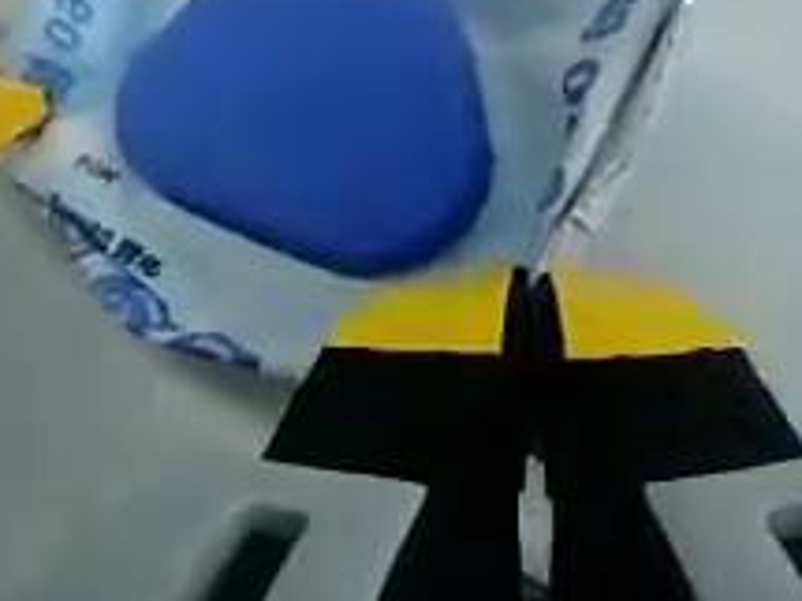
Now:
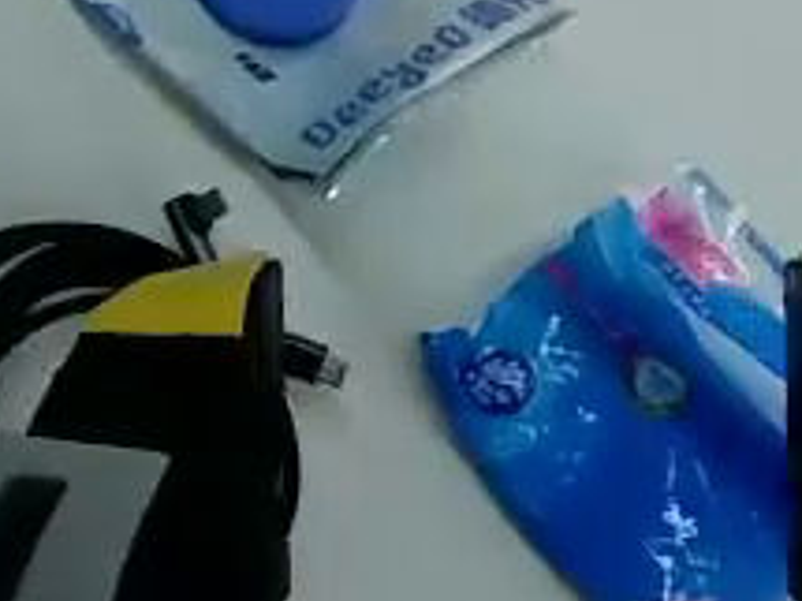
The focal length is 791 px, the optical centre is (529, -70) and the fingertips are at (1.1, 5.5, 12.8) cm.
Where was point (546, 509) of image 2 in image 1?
out of view
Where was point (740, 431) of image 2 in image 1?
out of view
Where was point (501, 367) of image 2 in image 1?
out of view
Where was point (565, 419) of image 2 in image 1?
out of view
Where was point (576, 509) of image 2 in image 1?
out of view
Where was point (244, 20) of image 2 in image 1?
[369, 251]
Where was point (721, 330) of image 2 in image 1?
out of view
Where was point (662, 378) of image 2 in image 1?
out of view
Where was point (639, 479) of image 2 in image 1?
out of view
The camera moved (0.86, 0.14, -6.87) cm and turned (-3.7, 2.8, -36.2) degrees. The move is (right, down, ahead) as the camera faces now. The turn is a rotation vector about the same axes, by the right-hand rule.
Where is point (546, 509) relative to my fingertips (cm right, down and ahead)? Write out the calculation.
Match in image 1: out of view, so can't triangulate
Depth ≈ 15.6 cm
Right of the camera ≈ 0.4 cm
Down from the camera ≈ 14.2 cm
Offset = (right, down, depth) − fingertips = (0.4, 14.2, 15.6) − (1.1, 5.5, 12.8) = (-0.7, 8.7, 2.8) cm
If I closed now, would that point be between the fingertips? no
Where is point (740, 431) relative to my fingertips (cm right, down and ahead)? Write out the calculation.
Match in image 1: out of view, so can't triangulate
Depth ≈ 15.4 cm
Right of the camera ≈ 4.9 cm
Down from the camera ≈ 11.8 cm
Offset = (right, down, depth) − fingertips = (4.9, 11.8, 15.4) − (1.1, 5.5, 12.8) = (3.8, 6.3, 2.6) cm
If I closed now, would that point be between the fingertips? no
